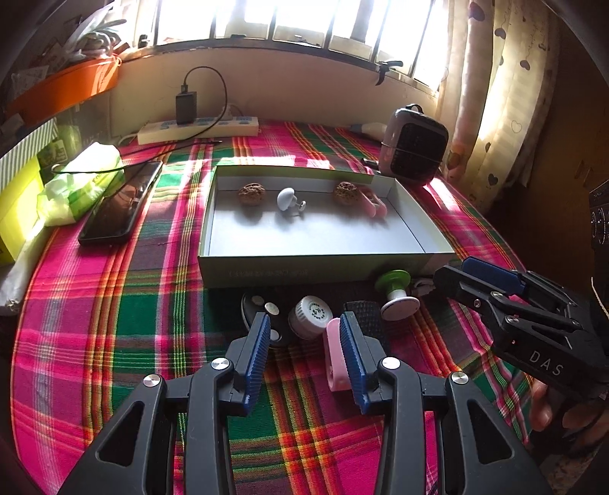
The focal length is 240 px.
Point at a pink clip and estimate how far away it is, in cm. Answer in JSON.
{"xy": [371, 203], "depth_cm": 27.0}
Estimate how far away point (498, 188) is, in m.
0.69
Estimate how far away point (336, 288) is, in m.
0.20
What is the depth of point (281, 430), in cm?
11.5
